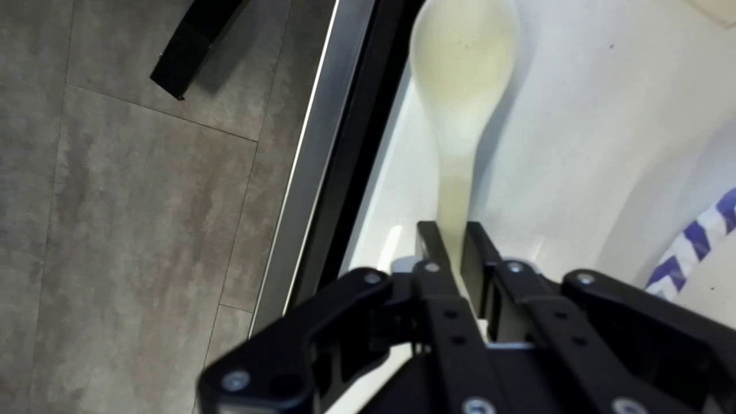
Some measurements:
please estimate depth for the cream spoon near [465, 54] About 6.3 inches
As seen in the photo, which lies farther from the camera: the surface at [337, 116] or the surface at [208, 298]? The surface at [208, 298]
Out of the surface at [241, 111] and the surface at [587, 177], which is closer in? The surface at [587, 177]
